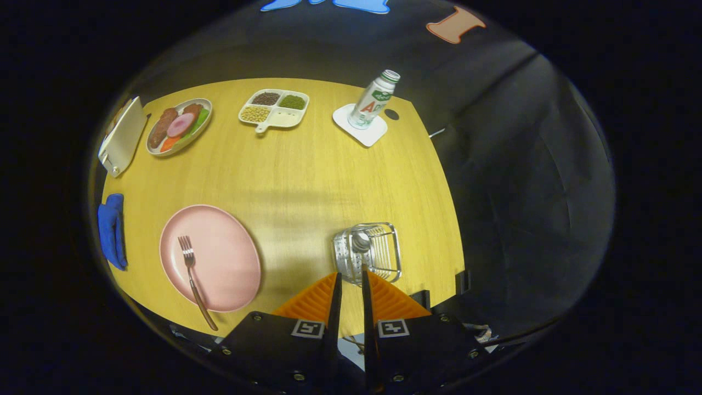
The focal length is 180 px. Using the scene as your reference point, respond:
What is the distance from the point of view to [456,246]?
17.70 inches

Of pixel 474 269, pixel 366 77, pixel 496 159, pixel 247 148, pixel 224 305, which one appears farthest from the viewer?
pixel 474 269

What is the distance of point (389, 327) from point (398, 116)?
660 mm

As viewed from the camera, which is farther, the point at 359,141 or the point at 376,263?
the point at 359,141

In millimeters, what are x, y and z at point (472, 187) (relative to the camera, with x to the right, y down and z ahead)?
(527, -90, 683)

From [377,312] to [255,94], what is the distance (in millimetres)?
565

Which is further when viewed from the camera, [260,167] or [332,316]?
[260,167]

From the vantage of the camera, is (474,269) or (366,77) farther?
(474,269)

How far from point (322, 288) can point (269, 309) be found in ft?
0.702

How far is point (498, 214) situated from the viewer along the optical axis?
583 mm

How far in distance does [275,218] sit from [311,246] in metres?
0.084

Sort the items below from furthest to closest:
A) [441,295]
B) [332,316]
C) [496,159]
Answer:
[496,159] → [441,295] → [332,316]

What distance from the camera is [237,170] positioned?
0.943 feet

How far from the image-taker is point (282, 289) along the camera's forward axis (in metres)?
0.252

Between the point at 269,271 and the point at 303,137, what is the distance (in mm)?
322

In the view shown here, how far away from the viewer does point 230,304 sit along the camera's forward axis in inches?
7.57

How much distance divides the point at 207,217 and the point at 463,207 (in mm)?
915

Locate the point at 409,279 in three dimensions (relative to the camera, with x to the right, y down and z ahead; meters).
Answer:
(0.122, 0.191, 0.356)

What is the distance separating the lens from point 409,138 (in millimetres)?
523

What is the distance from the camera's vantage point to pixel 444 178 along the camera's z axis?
525mm

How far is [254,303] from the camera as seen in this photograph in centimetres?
22.2

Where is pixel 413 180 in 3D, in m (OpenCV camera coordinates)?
(0.154, -0.075, 0.456)

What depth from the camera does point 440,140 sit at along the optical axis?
782mm
